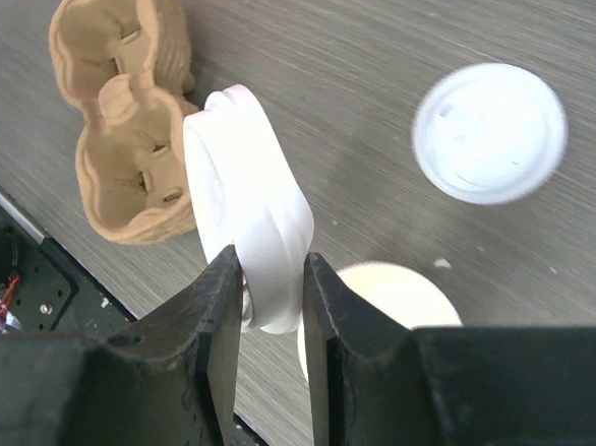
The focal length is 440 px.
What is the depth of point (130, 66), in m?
0.378
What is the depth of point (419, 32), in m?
0.329
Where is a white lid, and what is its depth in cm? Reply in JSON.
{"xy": [488, 126], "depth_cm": 29.8}
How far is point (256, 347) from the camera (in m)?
0.352
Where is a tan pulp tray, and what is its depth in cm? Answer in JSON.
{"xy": [120, 44], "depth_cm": 38.4}
